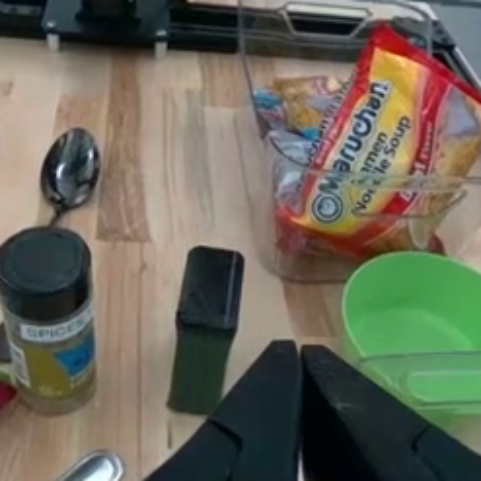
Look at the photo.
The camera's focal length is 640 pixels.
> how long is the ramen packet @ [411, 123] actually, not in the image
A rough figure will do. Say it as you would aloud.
fourteen centimetres
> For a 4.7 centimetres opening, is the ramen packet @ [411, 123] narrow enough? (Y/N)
N
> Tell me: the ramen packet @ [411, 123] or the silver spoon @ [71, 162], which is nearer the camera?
the ramen packet
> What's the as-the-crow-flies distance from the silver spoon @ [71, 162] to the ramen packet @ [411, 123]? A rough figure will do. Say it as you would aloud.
twenty-five centimetres
